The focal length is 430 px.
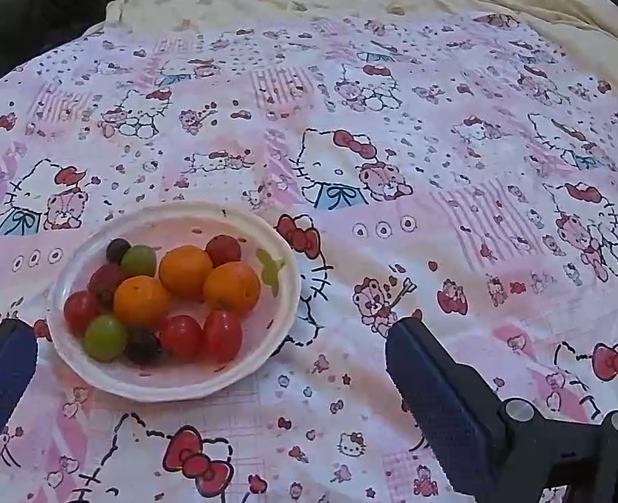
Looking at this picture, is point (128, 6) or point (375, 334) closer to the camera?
point (375, 334)

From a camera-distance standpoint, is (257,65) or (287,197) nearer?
(287,197)

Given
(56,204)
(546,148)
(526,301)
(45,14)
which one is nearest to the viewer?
(526,301)

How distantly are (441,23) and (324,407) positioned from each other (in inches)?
33.41

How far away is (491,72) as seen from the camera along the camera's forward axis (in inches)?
24.31

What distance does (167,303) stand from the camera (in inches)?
11.99

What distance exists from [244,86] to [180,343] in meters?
0.417

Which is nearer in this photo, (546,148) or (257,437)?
(257,437)

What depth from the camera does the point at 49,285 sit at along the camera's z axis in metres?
0.316

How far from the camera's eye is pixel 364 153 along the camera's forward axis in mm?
448

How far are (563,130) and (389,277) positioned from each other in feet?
1.235

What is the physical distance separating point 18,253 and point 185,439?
24.6 centimetres

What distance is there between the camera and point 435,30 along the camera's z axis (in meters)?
0.783

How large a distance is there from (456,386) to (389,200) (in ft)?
1.047

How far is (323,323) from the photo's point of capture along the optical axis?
32.0 centimetres

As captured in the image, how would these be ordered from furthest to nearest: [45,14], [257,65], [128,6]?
[128,6] → [45,14] → [257,65]

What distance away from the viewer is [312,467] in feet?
0.776

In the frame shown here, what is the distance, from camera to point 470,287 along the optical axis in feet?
1.080

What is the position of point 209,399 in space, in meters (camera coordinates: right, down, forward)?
(-0.062, 0.100, 0.268)

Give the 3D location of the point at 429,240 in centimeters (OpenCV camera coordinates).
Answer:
(10.5, -0.7, 35.9)

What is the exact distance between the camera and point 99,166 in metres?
0.435

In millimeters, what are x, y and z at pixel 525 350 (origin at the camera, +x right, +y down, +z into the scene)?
(165, 76, 284)

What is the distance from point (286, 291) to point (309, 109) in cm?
28.6
